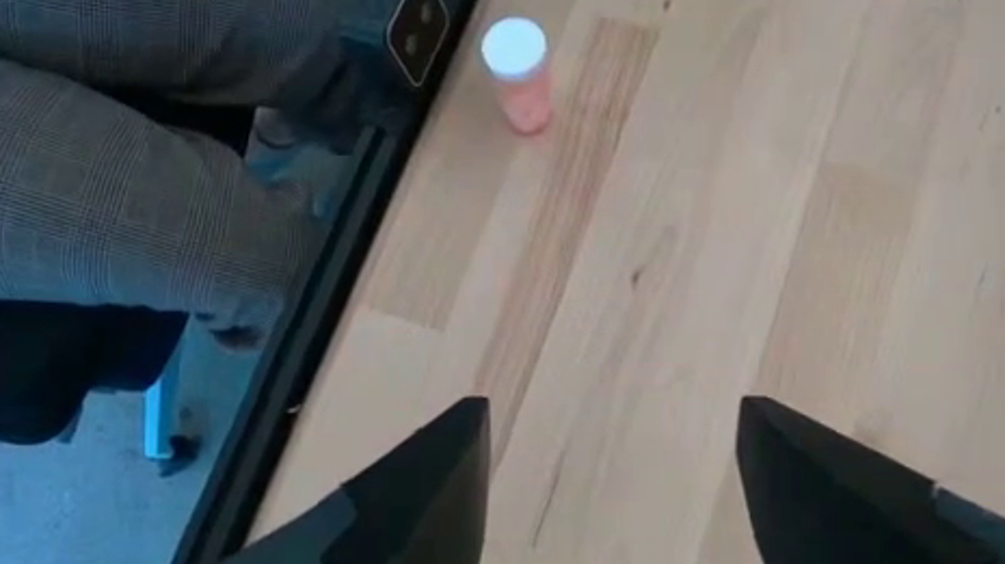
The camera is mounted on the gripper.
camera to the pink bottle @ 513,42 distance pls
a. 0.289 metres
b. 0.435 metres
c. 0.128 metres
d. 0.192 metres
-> a
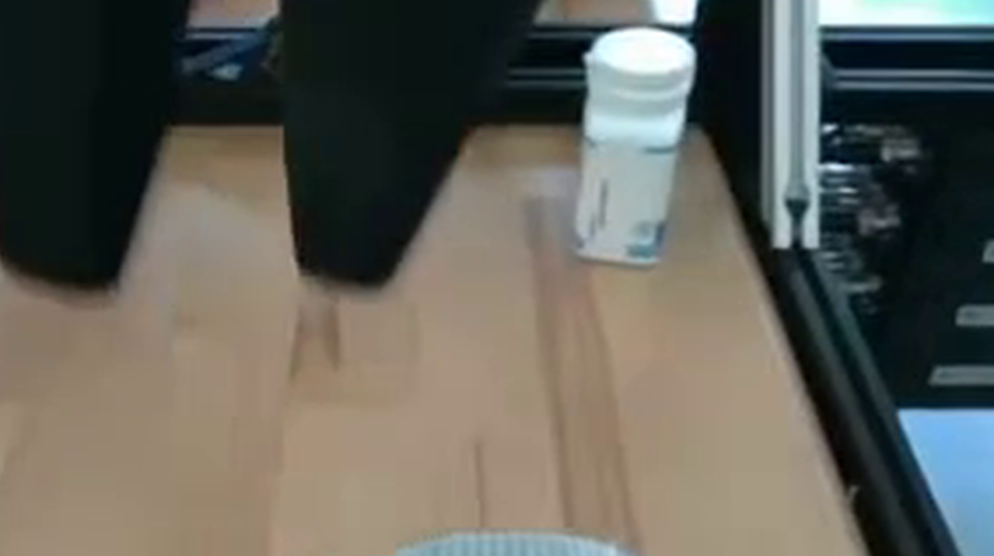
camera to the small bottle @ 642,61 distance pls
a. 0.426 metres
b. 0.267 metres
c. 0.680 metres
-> a
